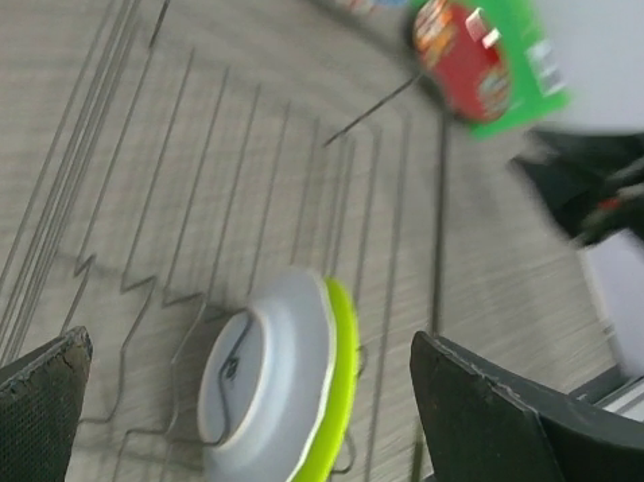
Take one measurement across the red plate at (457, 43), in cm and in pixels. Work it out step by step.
True size ≈ 15.6 cm
Opposite edges: (429, 0), (503, 112)
Apparent size = √((503 - 429)² + (112 - 0)²) = 134 px
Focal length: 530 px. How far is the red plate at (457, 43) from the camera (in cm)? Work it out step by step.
Distance from the camera = focal length × true size / apparent size = 530 × 15.6 / 134 = 61.7 cm
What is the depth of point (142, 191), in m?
0.386
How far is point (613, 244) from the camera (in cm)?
72.2
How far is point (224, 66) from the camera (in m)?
0.448
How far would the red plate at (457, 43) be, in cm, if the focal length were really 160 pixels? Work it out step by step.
Distance from the camera = focal length × true size / apparent size = 160 × 15.6 / 134 = 18.6 cm
